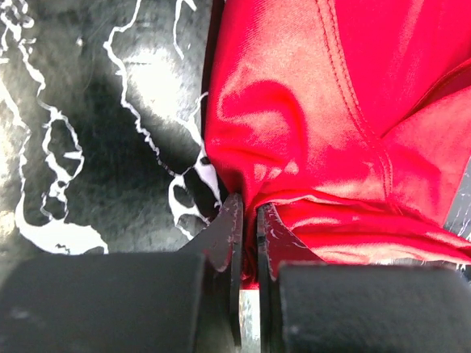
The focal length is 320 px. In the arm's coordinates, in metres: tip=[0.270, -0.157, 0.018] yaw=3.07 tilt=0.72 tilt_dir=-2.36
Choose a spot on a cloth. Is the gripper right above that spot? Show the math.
Cloth: pixel (361, 77)
Spot straight below the gripper: (253, 202)
Offset right in the picture: about 0.072 m
Offset up in the picture: about 0.054 m
Picture right, in the arm's axes = (cos(yaw), sin(yaw)) = (cos(3.07), sin(3.07)) = (-0.997, 0.072)
Picture up, in the arm's axes = (-sin(yaw), cos(yaw)) = (-0.072, -0.997)
Move = offset right * picture right + offset up * picture up = 0.072 * (-0.997, 0.072) + 0.054 * (-0.072, -0.997) = (-0.076, -0.049) m
Target = tip + move = (0.270, -0.157) + (-0.076, -0.049) = (0.194, -0.206) m
Length of the move = sqrt((-0.076)^2 + (-0.049)^2) = 0.090 m
Lined up (within 0.02 m)? 0.090 >= 0.02, so no
